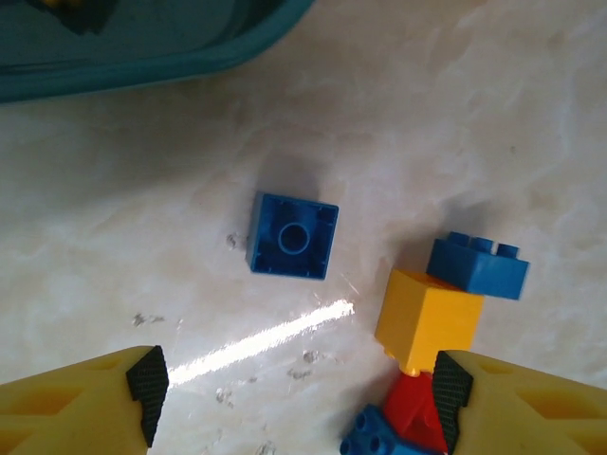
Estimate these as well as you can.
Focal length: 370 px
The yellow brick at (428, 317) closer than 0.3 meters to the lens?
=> yep
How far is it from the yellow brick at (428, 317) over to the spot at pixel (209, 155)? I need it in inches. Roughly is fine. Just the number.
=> 5
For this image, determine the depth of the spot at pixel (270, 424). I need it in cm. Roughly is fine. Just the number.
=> 19
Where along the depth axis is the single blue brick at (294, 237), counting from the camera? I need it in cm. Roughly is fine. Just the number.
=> 15
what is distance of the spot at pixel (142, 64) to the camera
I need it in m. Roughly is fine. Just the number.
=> 0.09
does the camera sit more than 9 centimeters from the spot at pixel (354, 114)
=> yep
